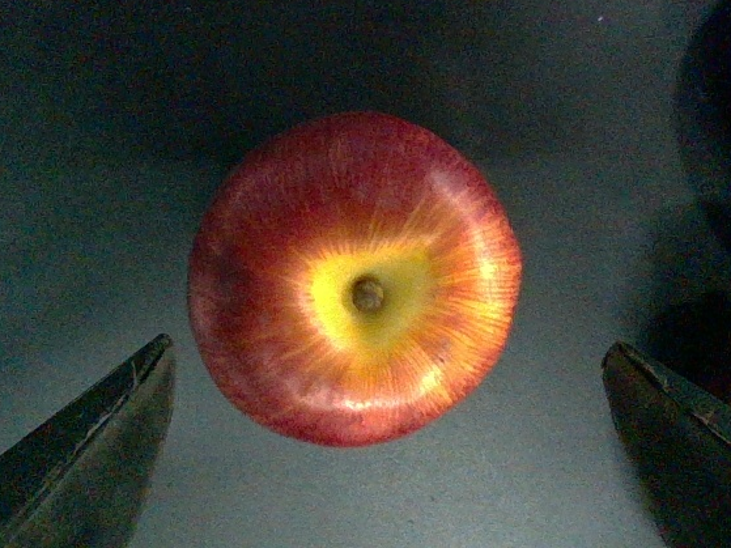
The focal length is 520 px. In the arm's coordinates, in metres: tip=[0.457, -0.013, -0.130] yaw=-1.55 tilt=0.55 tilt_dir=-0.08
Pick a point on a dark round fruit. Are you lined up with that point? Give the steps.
Dark round fruit: pixel (729, 117)
Spot straight below the gripper: (387, 357)
Error right in the image ≈ 0.114 m
Error up in the image ≈ 0.066 m
Image right, in the arm's axes = (cos(yaw), sin(yaw)) = (cos(-1.55), sin(-1.55)) = (0.021, -1.000)
Image up, in the arm's axes = (-sin(yaw), cos(yaw)) = (1.000, 0.021)
Move = error right * image right + error up * image up = 0.114 * (0.021, -1.000) + 0.066 * (1.000, 0.021) = (0.068, -0.113) m
New position = tip + move = (0.457, -0.013) + (0.068, -0.113) = (0.525, -0.126) m
Distance to move = sqrt(0.068^2 + (-0.113)^2) = 0.132 m
Lined up (within 0.02 m)? 0.132 >= 0.02, so no
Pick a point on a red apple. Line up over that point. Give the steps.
Red apple: pixel (356, 280)
Spot straight below the gripper: (387, 357)
Error right in the image ≈ -0.007 m
Error up in the image ≈ 0.015 m
Image right, in the arm's axes = (cos(yaw), sin(yaw)) = (cos(-1.55), sin(-1.55)) = (0.021, -1.000)
Image up, in the arm's axes = (-sin(yaw), cos(yaw)) = (1.000, 0.021)
Move = error right * image right + error up * image up = -0.007 * (0.021, -1.000) + 0.015 * (1.000, 0.021) = (0.015, 0.007) m
New position = tip + move = (0.457, -0.013) + (0.015, 0.007) = (0.472, -0.006) m
Distance to move = sqrt(0.015^2 + 0.007^2) = 0.017 m
Lined up already (within 0.02 m)? 0.017 < 0.02, so yes
